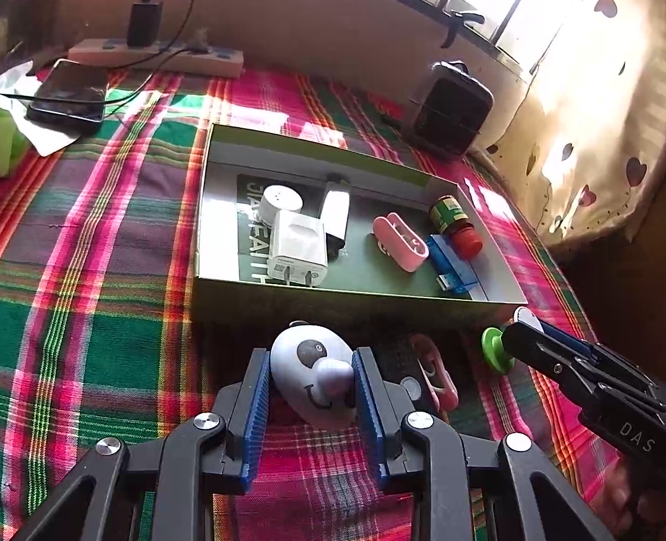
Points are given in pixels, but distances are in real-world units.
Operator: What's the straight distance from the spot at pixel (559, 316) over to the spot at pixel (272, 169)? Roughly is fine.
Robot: approx 0.35 meters
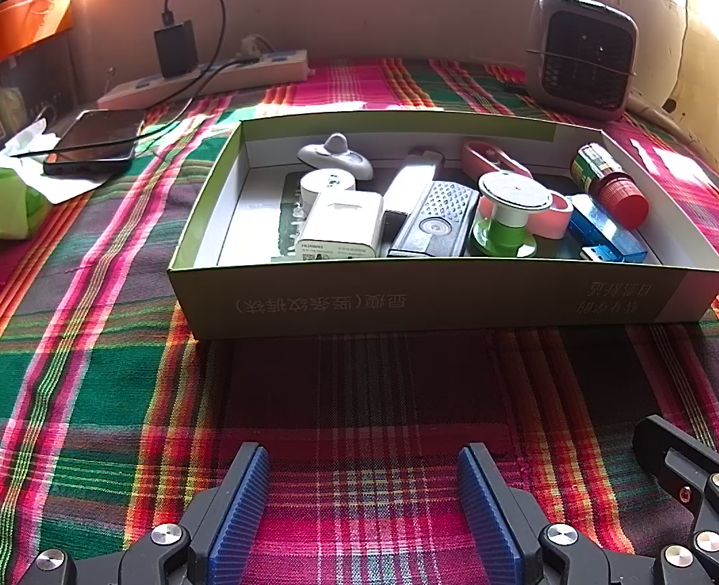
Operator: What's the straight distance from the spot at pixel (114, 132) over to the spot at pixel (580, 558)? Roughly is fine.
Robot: approx 0.42 meters
